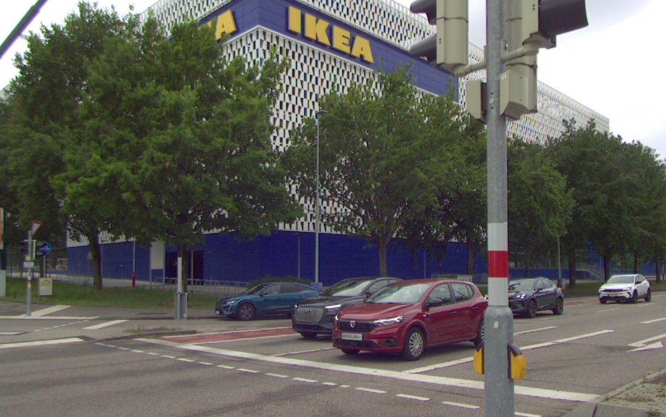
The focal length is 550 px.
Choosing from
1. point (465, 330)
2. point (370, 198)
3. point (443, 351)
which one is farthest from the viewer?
point (370, 198)

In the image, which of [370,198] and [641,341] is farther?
[370,198]

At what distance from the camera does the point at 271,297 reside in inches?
867

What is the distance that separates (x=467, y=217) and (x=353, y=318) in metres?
28.6

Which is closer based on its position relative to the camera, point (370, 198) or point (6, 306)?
point (6, 306)

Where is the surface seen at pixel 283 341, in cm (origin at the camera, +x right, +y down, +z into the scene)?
(-119, 305, 1291)

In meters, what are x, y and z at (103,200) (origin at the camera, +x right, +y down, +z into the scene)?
(-12.02, -0.38, 28.39)

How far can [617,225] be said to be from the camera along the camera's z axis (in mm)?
52659

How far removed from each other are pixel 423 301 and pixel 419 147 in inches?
829

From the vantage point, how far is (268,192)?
28884 millimetres

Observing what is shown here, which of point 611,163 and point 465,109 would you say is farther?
point 611,163

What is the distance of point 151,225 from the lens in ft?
94.7

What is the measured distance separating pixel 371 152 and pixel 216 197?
8139 mm

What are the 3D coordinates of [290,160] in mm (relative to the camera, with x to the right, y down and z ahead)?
(-2343, -2475, 29828)

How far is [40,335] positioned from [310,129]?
20.0 m

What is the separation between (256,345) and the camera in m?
12.1

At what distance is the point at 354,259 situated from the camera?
53.4 metres

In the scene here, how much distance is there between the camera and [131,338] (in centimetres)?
1343

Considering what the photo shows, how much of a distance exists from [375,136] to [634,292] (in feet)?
57.4

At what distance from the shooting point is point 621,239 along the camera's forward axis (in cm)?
5343

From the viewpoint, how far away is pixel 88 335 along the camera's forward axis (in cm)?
1382

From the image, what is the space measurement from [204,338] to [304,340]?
8.10ft

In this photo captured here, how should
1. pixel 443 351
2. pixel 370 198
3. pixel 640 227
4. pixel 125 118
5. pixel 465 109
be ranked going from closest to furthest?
1. pixel 465 109
2. pixel 443 351
3. pixel 125 118
4. pixel 370 198
5. pixel 640 227
